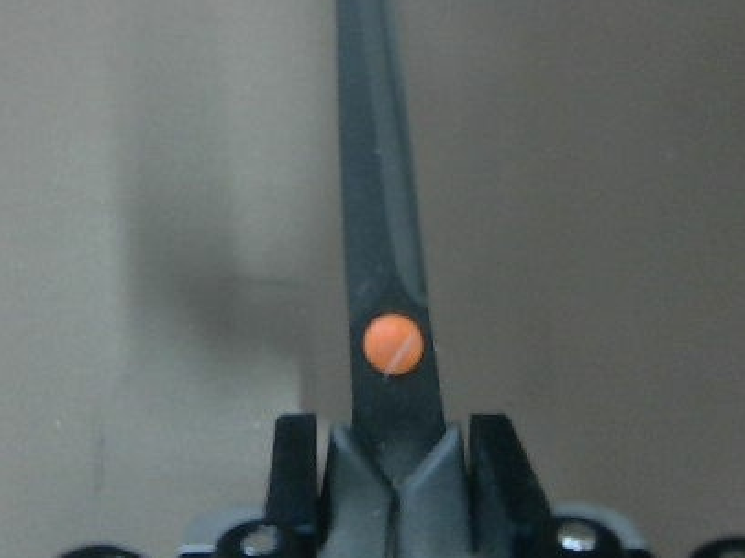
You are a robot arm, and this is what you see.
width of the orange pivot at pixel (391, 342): 1.0 cm
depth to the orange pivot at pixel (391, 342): 14.6 cm
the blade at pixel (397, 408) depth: 14.4 cm
